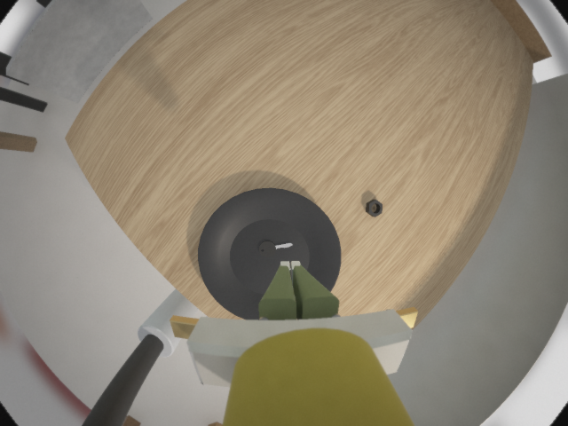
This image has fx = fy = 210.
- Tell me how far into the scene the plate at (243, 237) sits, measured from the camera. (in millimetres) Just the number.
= 332
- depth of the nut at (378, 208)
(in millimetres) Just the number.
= 335
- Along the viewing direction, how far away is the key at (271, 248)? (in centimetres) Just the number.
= 33.3
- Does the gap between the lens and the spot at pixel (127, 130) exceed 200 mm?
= Yes.
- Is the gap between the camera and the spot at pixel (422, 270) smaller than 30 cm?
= No.
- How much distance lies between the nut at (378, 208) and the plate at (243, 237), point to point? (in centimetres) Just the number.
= 23.0
